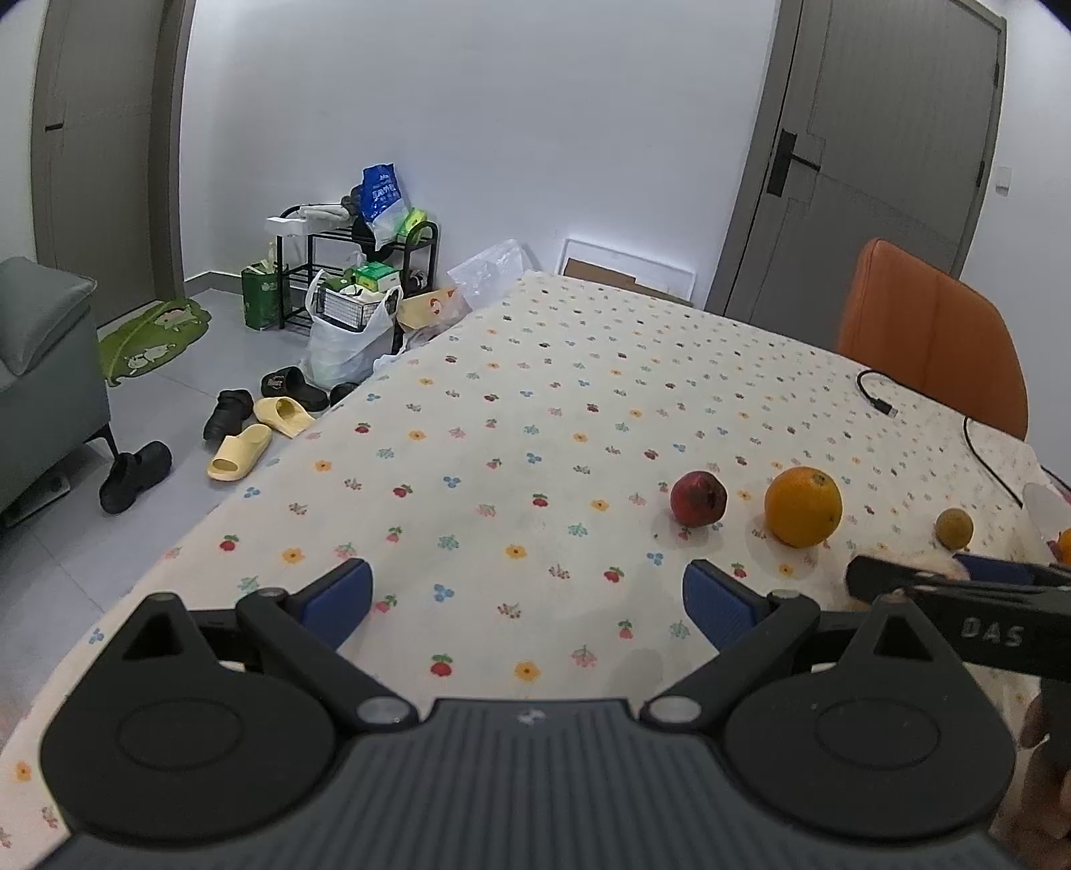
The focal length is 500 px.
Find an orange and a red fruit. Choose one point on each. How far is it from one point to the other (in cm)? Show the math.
Orange: at (804, 507), depth ≈ 19.6 cm
Red fruit: at (698, 497), depth ≈ 20.1 cm
Gap across the image ≈ 5.1 cm
Depth gap = 20.1 - 19.6 = 0.5 cm
Total distance = √(gap across the image² + depth gap²) = √(5.1² + 0.5²) = 5.1 cm
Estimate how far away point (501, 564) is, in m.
0.177
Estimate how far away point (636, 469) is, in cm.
23.9
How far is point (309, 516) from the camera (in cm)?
17.7
